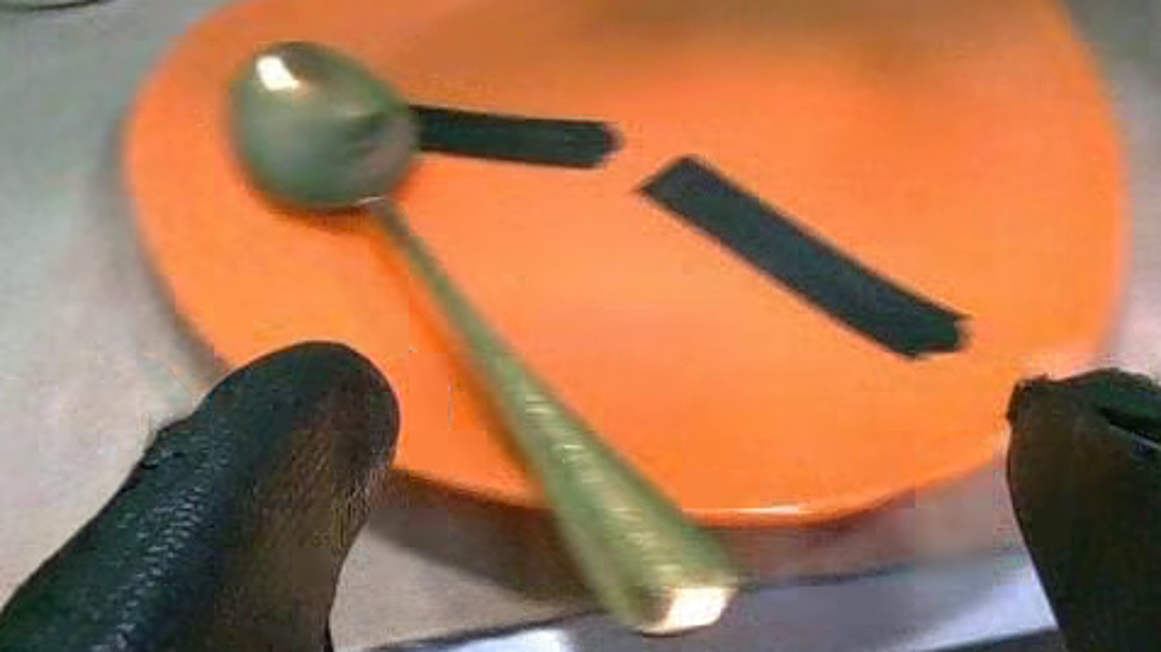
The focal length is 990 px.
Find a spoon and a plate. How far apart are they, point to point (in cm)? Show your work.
Spoon: pixel (324, 132), depth ~ 22.6 cm
Plate: pixel (823, 32), depth ~ 26.3 cm
Offset across the image ~ 12.6 cm
Depth offset = 26.3 - 22.6 = 3.7 cm
Straight-line distance = sqrt(offset across the image**2 + depth offset**2) = sqrt(12.6**2 + 3.7**2) = 13.1 cm
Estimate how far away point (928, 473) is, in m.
0.174
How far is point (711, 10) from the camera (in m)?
0.274
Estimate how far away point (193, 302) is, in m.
0.205
